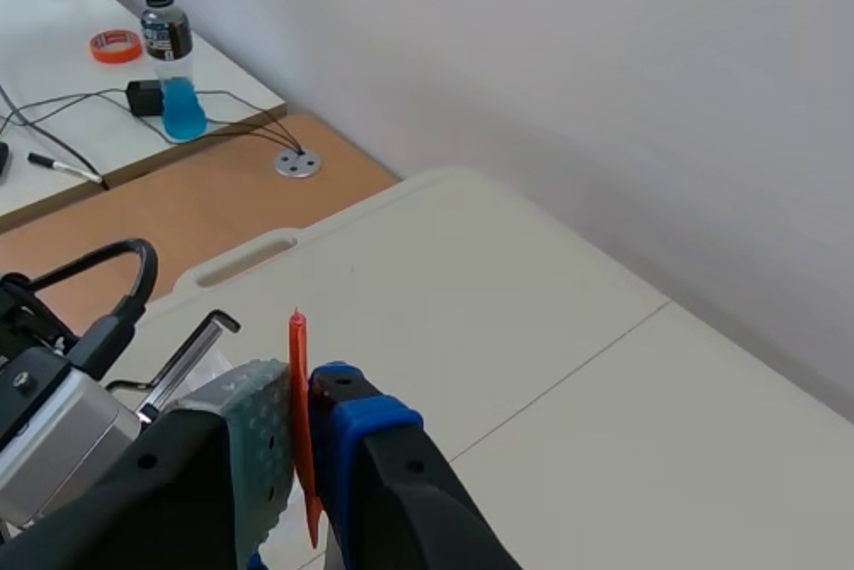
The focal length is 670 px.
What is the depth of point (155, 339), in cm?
54.8
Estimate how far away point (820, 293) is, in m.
0.613
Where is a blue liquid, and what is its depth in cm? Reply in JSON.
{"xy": [182, 114], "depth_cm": 107.6}
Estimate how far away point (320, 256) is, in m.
0.616
